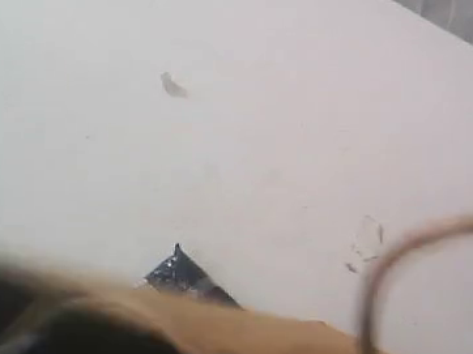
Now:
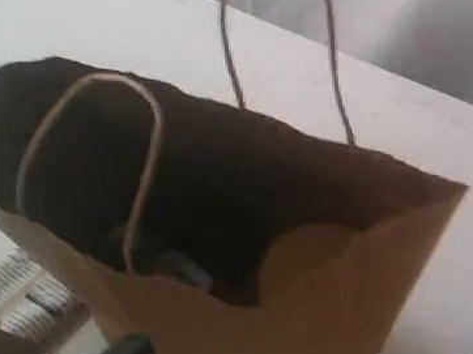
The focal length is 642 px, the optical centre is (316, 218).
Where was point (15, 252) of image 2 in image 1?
hidden
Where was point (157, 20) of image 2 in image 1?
[296, 6]
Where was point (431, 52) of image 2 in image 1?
out of view
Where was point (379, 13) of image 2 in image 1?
out of view
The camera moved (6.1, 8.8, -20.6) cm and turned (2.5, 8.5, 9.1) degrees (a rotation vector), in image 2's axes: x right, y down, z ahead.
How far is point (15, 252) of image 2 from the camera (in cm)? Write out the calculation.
Match in image 1: hidden, so can't triangulate
Depth by eye ~ 60.3 cm
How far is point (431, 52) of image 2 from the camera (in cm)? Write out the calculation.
Match in image 1: out of view, so can't triangulate
Depth by eye ~ 80.9 cm
